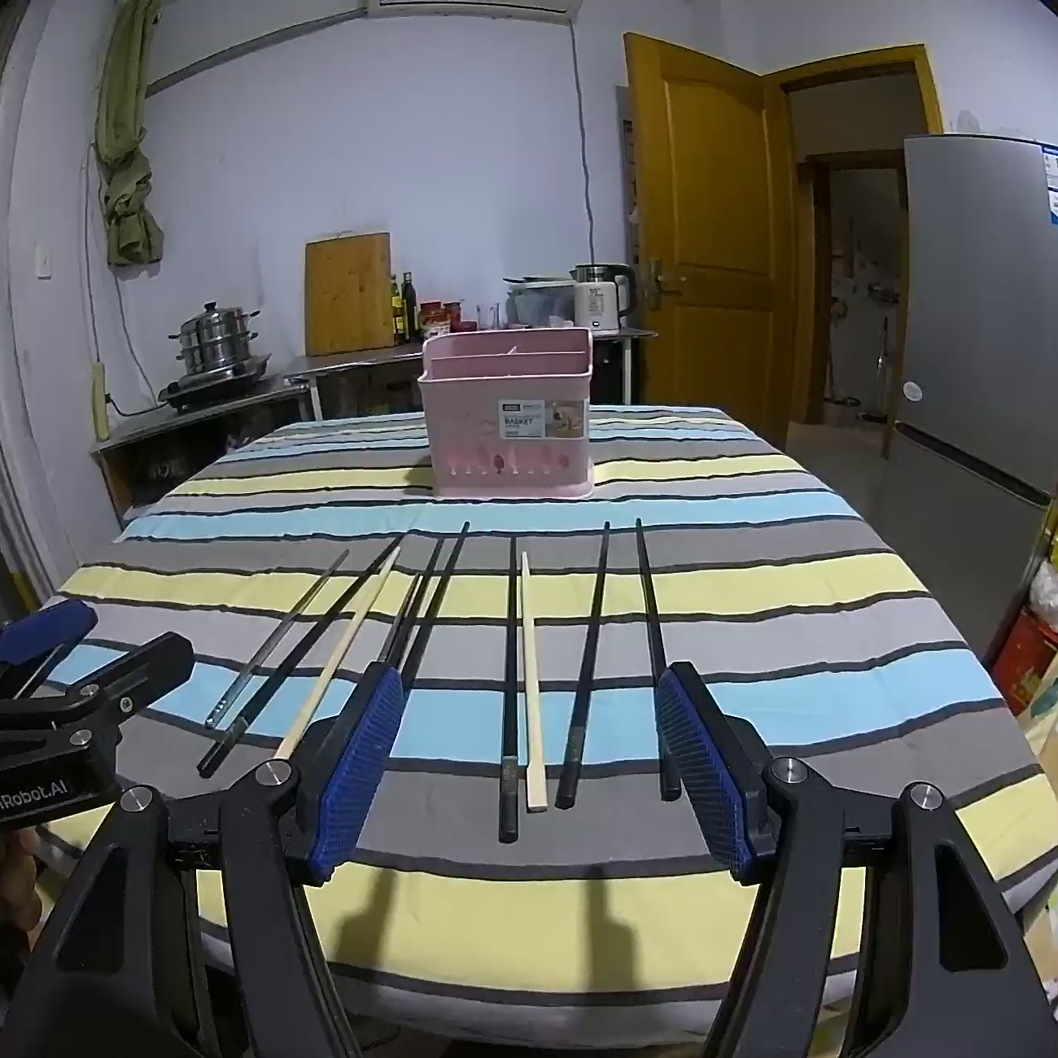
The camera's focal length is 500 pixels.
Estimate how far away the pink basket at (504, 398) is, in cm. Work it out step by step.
Real span ≈ 13.9 cm
Edge pixels: (425, 413), (589, 412)
Span in the image = sqrt((589 - 425)^2 + (413 - 412)^2) = 164 px
Distance from the camera = focal length * real span / span in the image = 500 * 13.9 / 164 = 42.4 cm
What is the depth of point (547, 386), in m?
0.39
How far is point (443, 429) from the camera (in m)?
0.42
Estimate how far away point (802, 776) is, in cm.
6.9
